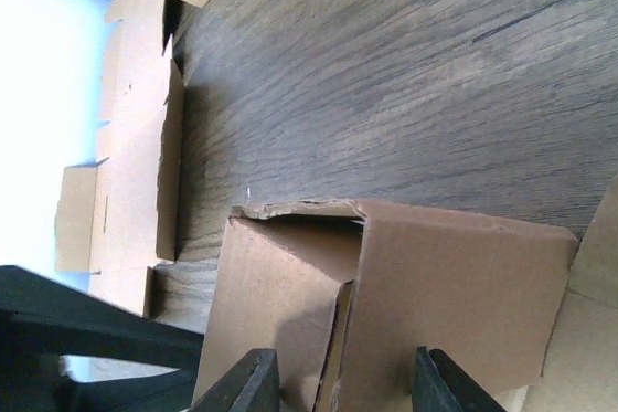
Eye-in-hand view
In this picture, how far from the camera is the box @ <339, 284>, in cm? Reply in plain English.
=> Relative to the camera, the box @ <339, 284> sits at a depth of 8.0 cm.
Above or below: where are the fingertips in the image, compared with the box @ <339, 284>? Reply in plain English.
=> The fingertips appear below the box @ <339, 284> in the image.
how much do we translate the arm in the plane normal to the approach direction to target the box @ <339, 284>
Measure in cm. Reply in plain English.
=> In the plane at right angles to the fingers, the tool must move to align with the box @ <339, 284> by 0.1 cm to the left and 2.6 cm up.
